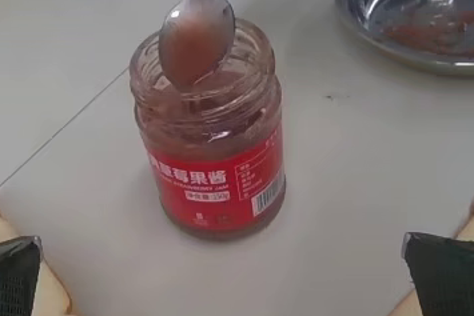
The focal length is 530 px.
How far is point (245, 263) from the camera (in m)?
0.231
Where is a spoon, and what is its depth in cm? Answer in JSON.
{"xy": [196, 35], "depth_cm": 18.1}
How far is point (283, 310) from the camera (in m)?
0.213
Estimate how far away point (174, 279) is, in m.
0.233
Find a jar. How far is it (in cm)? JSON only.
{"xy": [211, 136], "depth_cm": 19.1}
